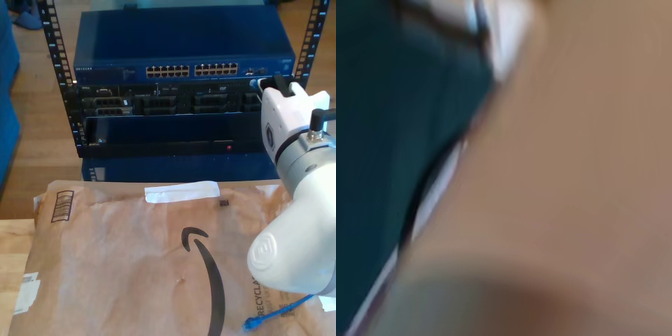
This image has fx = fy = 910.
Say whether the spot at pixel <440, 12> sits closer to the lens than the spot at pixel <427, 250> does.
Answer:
no
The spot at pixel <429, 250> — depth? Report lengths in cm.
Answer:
about 16.3 centimetres
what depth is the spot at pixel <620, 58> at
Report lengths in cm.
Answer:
about 17.2 centimetres
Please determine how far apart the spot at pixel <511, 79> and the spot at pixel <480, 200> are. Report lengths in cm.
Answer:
about 3.5 centimetres
